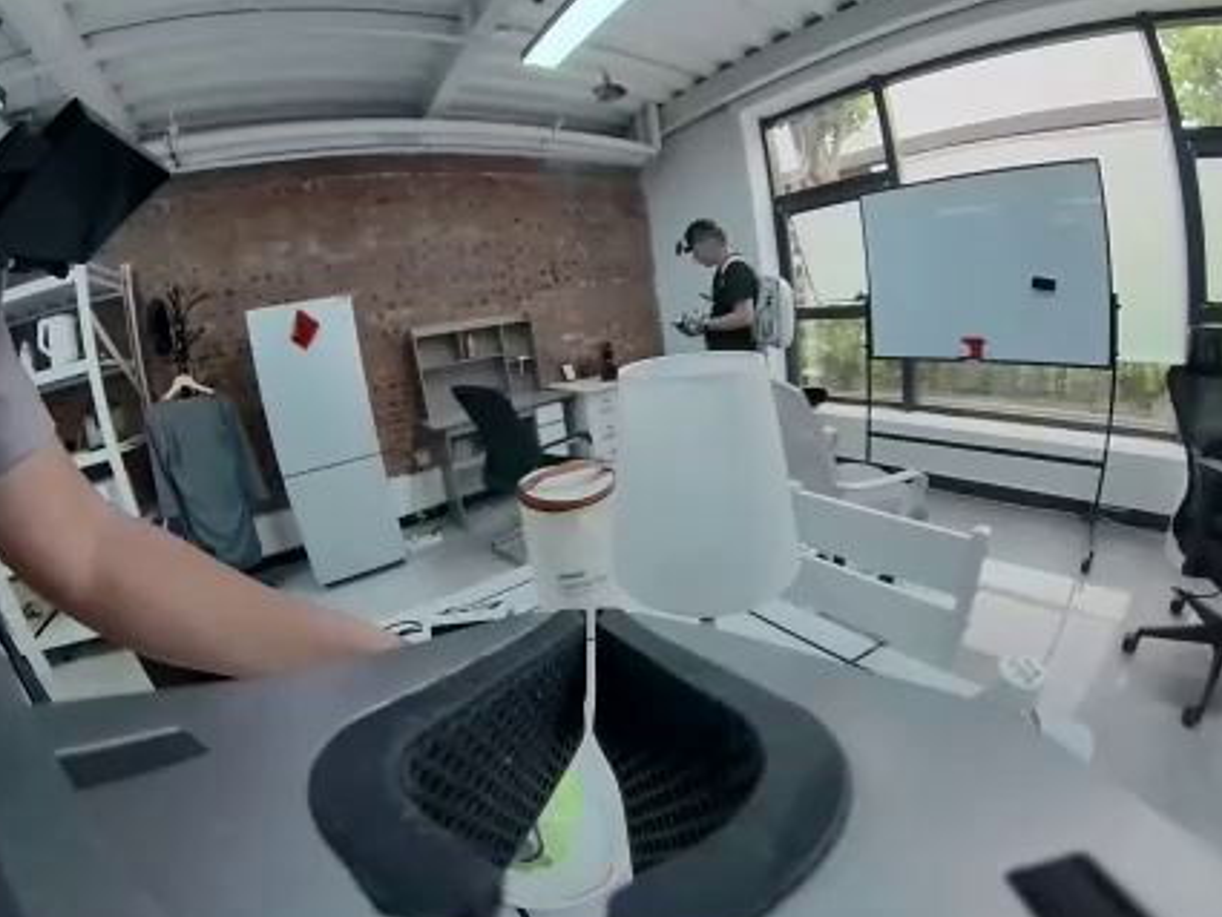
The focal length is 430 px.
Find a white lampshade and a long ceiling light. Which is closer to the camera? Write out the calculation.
White lampshade: at (703, 475), depth ≈ 28.1 cm
Long ceiling light: at (573, 21), depth ≈ 153.6 cm
Comparison: 28.1 < 153.6
Closer to the camera: white lampshade
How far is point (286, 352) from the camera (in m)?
1.906
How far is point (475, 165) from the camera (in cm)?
293.2
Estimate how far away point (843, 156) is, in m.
2.503
